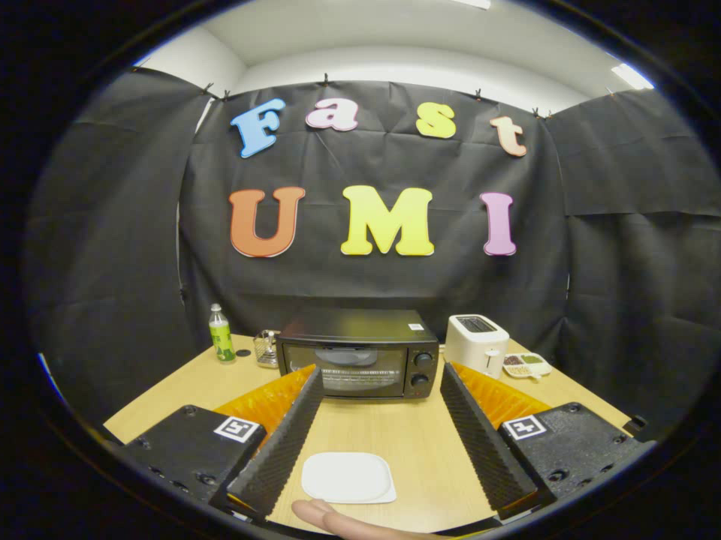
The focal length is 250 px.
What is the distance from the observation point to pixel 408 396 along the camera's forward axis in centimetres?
47.5

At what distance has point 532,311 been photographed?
91.7cm

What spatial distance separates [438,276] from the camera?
36.28 inches

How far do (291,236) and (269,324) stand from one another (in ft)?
1.331

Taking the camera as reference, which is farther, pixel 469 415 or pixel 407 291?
pixel 407 291

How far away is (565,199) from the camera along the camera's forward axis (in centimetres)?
90.8

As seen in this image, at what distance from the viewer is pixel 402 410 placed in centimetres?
45.8

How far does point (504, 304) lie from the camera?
925 millimetres

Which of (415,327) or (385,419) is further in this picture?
(415,327)

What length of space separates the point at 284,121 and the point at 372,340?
3.859 feet

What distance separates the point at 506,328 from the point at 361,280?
2.254ft

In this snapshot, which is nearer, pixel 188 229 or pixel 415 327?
pixel 415 327

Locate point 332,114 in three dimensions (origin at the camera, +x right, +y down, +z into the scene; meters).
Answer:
(-0.157, -0.866, 0.956)

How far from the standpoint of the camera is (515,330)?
36.28 inches

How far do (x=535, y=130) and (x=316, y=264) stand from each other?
1.481m

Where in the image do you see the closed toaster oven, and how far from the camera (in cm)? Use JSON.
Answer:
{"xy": [357, 354], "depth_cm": 44.5}

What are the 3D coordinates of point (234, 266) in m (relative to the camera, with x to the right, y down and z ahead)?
(-0.514, -0.020, 0.912)

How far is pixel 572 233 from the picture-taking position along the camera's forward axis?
87.2cm
